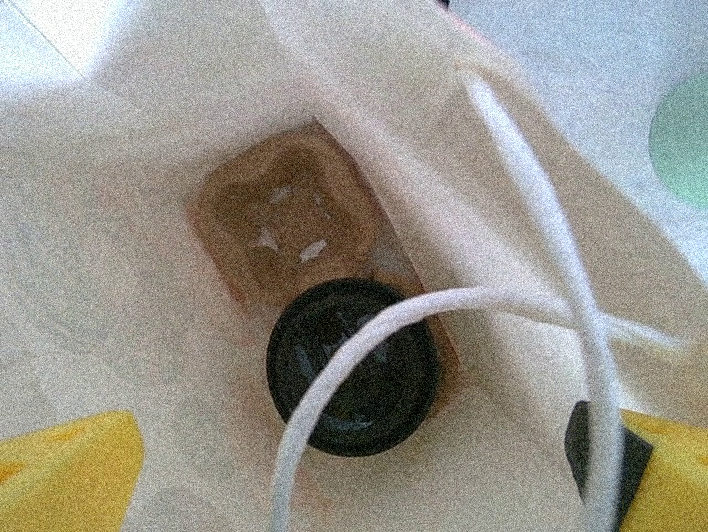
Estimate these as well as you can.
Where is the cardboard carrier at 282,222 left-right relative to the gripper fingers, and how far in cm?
left 5.0 centimeters
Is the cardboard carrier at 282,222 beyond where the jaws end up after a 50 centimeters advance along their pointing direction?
no
